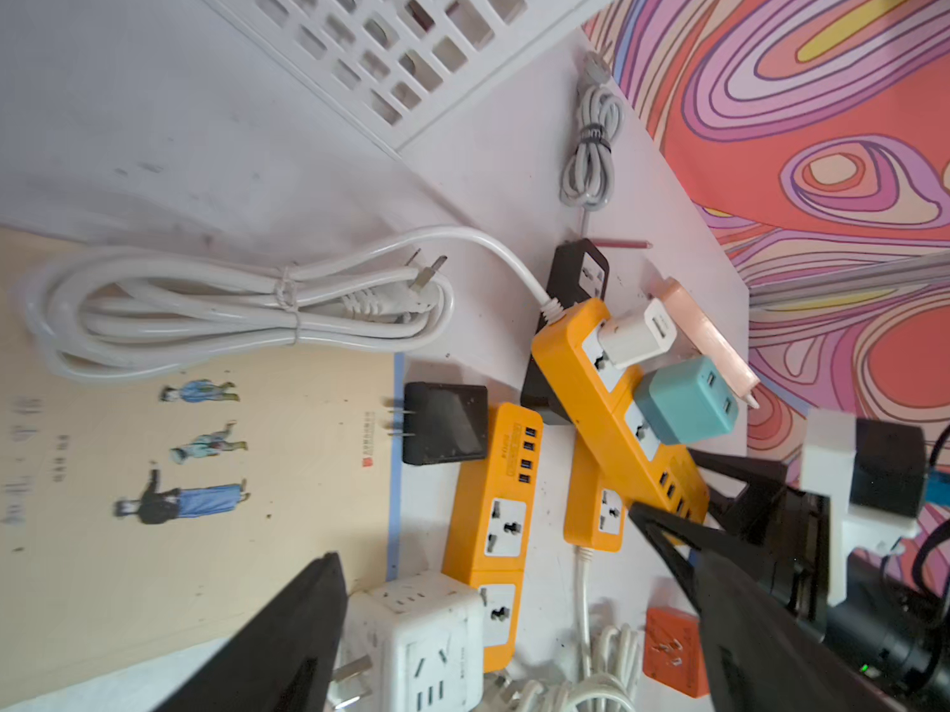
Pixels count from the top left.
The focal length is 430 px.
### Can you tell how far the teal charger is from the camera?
25.3 cm

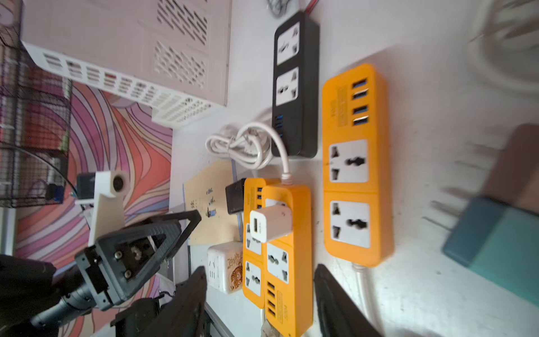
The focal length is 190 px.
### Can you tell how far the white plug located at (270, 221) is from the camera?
18.2 cm

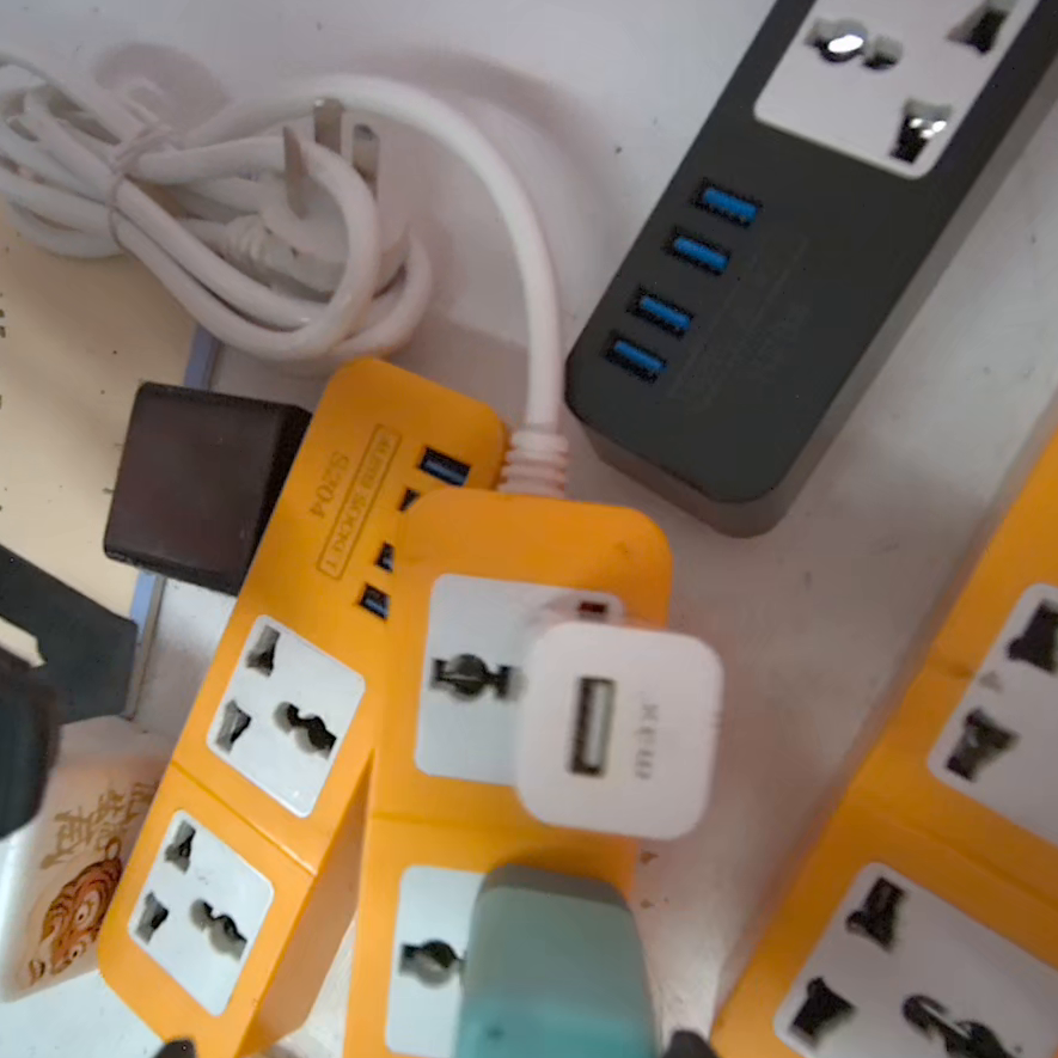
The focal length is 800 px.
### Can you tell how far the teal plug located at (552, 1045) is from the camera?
10.3 cm

